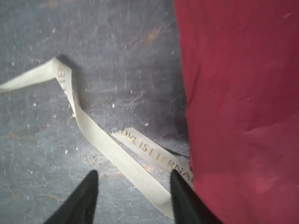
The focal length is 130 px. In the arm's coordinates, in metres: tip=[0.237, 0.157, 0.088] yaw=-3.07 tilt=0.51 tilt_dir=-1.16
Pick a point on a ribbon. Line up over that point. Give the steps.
Ribbon: pixel (122, 161)
Spot straight below the gripper: (143, 146)
Gap right in the image ≈ -0.030 m
Gap up in the image ≈ -0.021 m
Image right, in the arm's axes = (cos(yaw), sin(yaw)) = (cos(-3.07), sin(-3.07)) = (-0.997, -0.072)
Image up, in the arm's axes = (-sin(yaw), cos(yaw)) = (0.072, -0.997)
Move = gap right · image right + gap up · image up = -0.030 · (-0.997, -0.072) + (-0.021) · (0.072, -0.997) = (0.028, 0.023) m
Target = tip + move = (0.237, 0.157) + (0.028, 0.023) = (0.265, 0.180) m
Distance to move = √(0.028² + 0.023²) = 0.036 m
Lined up already (within 0.02 m)? 0.036 ≥ 0.02, so no
